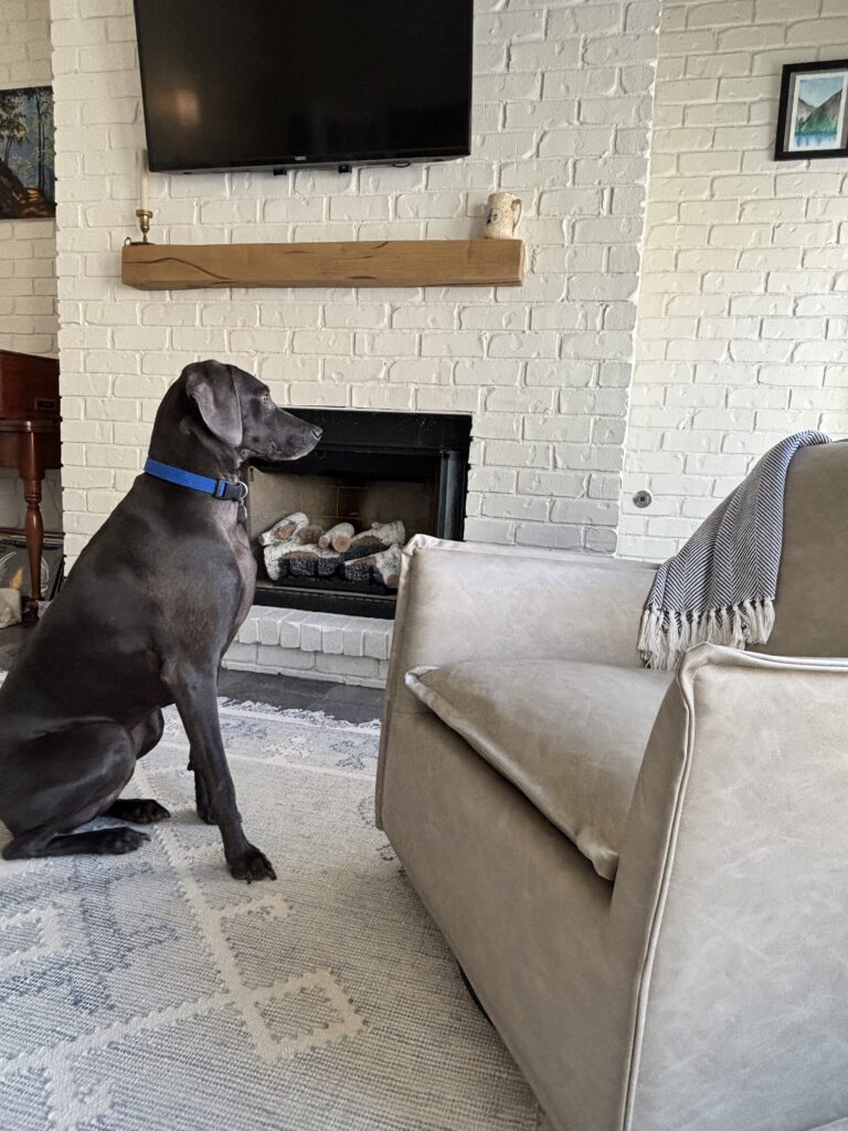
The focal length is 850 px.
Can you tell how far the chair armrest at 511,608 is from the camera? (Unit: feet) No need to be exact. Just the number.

6

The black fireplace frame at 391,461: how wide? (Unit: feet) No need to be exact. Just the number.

3

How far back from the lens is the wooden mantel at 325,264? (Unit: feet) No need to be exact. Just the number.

10

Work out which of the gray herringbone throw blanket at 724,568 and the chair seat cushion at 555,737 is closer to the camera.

chair seat cushion

